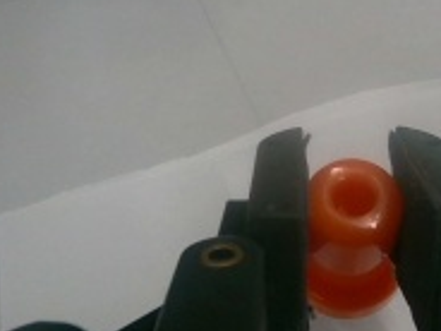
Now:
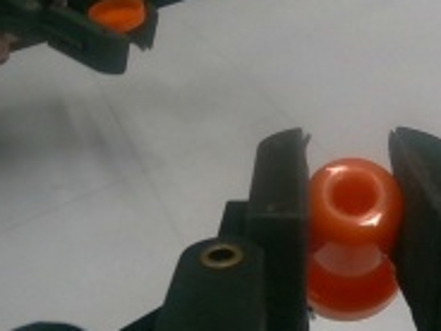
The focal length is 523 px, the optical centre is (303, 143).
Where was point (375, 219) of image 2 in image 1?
moved
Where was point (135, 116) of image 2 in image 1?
out of view
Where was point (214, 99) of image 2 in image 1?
out of view
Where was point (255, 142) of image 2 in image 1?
out of view
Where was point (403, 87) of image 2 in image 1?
out of view
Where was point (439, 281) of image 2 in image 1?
on the gripper
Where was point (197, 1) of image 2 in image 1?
out of view
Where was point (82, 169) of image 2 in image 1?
out of view
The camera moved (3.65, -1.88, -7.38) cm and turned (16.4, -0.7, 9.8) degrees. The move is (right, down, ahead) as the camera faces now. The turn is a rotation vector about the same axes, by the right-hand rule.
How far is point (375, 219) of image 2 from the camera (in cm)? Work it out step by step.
Same point in image 1: it moved, so can't triangulate
Depth: about 8.1 cm
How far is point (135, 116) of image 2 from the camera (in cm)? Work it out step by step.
Same point in image 1: out of view, so can't triangulate
Depth: about 35.5 cm
